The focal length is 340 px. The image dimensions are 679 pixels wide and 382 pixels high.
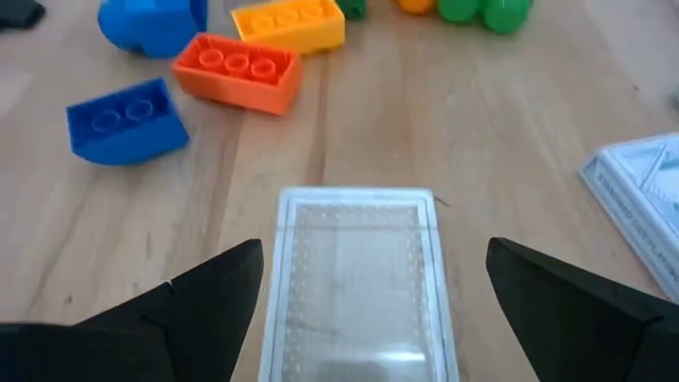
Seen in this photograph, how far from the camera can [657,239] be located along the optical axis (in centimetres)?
14.0

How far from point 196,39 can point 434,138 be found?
14.5cm

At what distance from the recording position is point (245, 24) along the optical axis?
0.207 metres

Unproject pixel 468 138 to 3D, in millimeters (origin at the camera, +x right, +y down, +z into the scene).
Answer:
(70, -30, 187)

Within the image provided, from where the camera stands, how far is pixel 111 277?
14.7 centimetres

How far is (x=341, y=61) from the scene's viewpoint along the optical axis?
221mm

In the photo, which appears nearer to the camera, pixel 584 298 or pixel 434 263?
pixel 584 298

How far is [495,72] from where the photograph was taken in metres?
0.215

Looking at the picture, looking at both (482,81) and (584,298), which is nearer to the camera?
(584,298)

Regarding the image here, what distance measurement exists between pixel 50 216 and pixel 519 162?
235mm

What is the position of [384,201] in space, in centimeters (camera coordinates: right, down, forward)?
(1.8, 0.3, 14.5)

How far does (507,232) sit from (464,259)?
2.6cm

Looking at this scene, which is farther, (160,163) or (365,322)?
(160,163)

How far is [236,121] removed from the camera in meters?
0.194

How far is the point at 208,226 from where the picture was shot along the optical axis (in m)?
0.160

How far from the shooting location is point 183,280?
7.4 cm

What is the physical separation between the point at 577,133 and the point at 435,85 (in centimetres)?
8.3

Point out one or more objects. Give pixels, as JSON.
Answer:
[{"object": "clear card box", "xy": [360, 278]}]
